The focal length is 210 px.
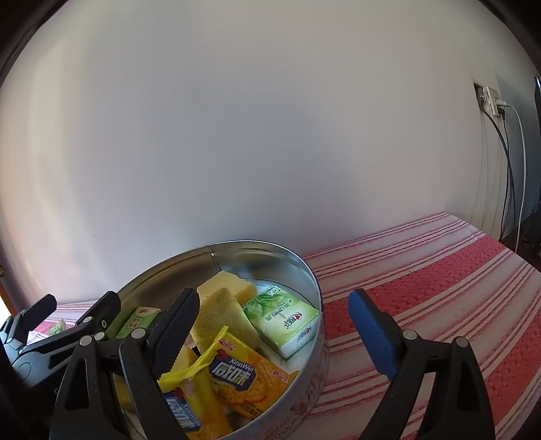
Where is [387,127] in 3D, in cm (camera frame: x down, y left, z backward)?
(-19.0, -20.6, -30.0)

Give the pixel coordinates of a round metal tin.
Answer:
[314, 288]

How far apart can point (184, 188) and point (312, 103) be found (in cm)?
24.5

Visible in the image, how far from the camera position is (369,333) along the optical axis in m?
0.081

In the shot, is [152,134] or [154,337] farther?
[152,134]

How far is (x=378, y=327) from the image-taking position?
0.242 feet

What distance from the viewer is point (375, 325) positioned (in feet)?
0.252

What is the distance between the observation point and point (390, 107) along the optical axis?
28.3 cm

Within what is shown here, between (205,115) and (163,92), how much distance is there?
8.8 cm

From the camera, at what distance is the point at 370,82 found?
26.3cm

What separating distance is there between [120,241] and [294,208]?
34.1 centimetres

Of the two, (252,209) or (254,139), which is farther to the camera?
(252,209)

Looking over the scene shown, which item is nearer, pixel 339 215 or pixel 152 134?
pixel 152 134

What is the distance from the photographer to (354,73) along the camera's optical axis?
0.838 ft

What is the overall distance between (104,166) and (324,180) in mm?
396

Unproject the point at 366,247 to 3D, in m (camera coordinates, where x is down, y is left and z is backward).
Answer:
(0.026, -0.166, -0.348)

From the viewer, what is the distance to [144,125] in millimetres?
258

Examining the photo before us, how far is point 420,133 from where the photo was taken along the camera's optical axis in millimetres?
305
